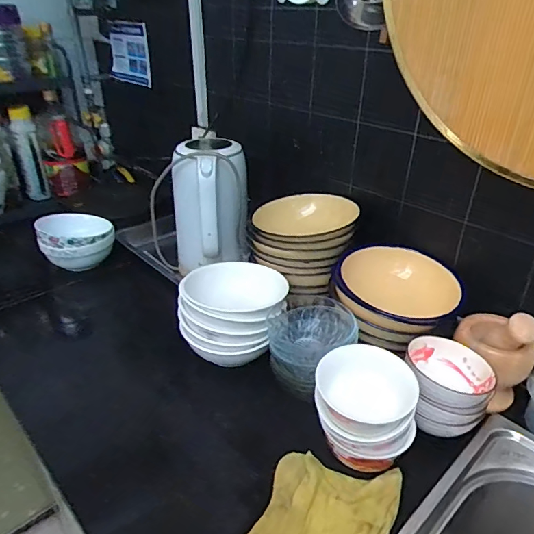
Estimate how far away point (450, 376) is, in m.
0.55
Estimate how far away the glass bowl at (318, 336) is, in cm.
62.9
